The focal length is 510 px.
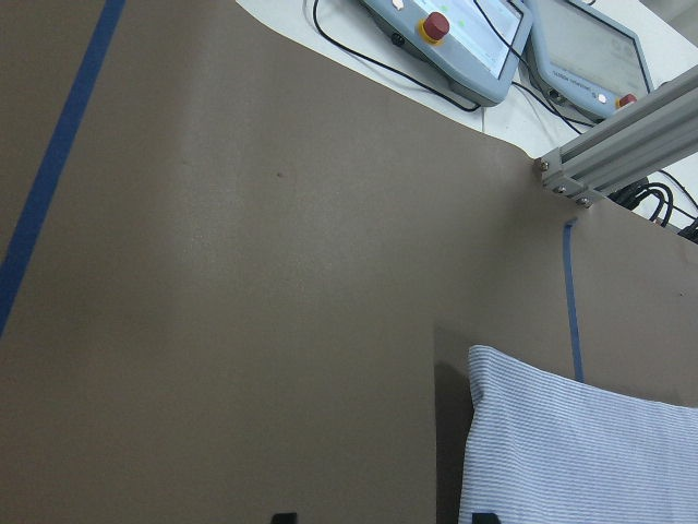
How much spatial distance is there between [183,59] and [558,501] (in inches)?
15.31

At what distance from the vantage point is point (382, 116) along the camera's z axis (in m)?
0.396

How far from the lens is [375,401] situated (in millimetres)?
311

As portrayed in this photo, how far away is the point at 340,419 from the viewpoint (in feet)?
0.969

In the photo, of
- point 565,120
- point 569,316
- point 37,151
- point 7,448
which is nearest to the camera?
point 7,448

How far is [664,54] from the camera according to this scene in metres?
1.016

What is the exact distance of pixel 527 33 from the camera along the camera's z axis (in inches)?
27.56

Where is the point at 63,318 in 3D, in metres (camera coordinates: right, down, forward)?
(-0.136, 0.025, 0.241)

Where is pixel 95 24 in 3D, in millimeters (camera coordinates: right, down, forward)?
(-150, -142, 298)

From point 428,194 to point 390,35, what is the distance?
289 mm

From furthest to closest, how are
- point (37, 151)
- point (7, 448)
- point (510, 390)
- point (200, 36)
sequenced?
point (510, 390)
point (200, 36)
point (37, 151)
point (7, 448)

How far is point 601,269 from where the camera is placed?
0.480m

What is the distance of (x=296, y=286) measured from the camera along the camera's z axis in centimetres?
30.9

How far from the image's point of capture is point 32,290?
237 millimetres

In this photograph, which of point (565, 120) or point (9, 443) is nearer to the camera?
point (9, 443)

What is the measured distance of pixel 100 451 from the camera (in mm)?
230

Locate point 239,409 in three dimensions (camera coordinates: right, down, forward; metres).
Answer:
(-0.058, 0.077, 0.268)

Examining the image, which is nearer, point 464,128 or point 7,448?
point 7,448

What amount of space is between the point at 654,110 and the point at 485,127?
0.855ft

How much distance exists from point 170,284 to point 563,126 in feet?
2.114

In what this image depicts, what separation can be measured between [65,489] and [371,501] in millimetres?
156

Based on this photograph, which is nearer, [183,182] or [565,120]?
[183,182]

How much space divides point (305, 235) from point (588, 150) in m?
0.265
